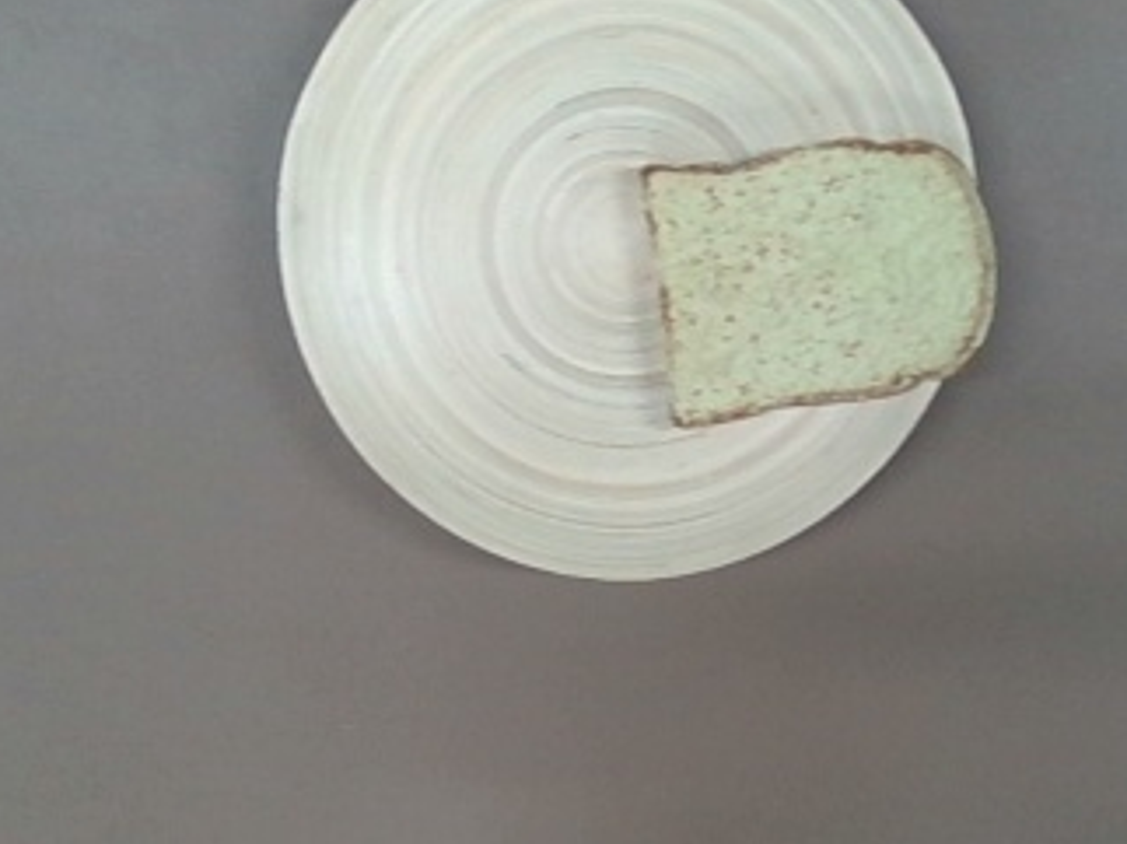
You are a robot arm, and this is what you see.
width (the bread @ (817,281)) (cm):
14
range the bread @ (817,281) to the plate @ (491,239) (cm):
15
